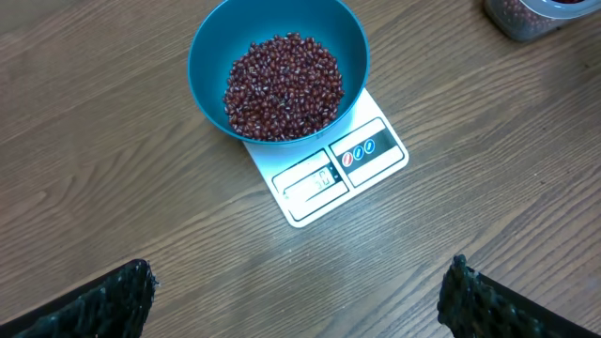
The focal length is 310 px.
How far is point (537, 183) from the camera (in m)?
0.336
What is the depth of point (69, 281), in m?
0.341
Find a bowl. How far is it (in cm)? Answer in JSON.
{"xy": [245, 22], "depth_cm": 32.3}
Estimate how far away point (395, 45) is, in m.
0.389
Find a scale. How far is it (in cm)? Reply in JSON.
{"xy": [317, 172], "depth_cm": 33.6}
